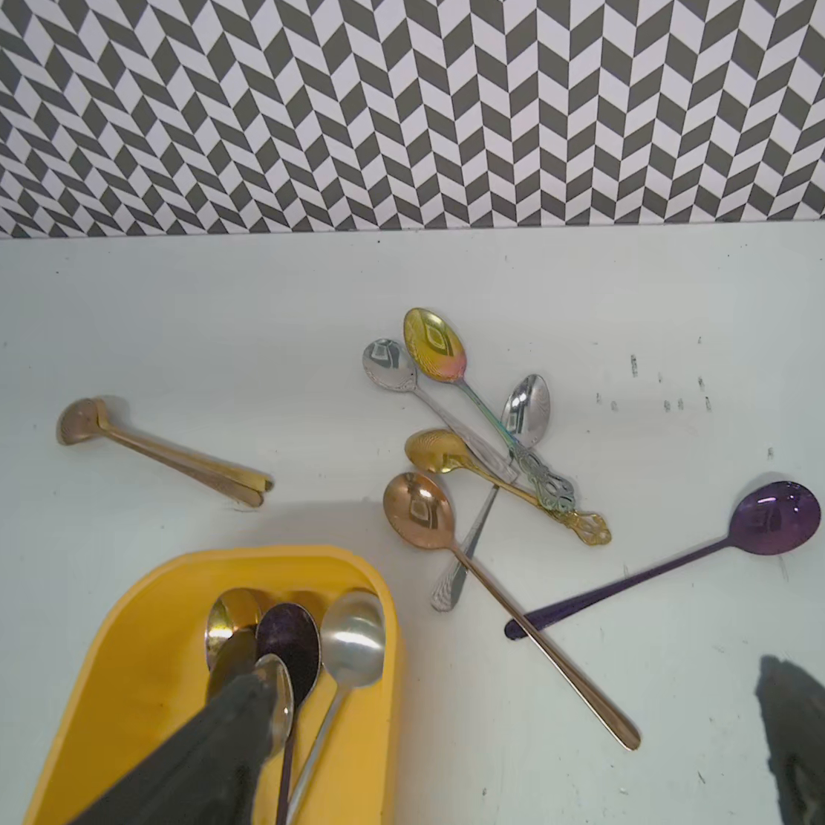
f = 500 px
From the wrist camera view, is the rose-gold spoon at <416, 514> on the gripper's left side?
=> Yes.
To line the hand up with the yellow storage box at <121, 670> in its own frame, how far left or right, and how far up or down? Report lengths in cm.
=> 20.3 left, 16.0 down
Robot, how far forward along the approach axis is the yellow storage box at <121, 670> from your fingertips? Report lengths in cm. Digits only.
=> 12.0
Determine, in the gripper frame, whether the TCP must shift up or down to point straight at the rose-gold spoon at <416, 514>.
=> down
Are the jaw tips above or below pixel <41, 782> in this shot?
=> Above.
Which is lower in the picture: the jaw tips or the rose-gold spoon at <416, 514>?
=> The jaw tips.
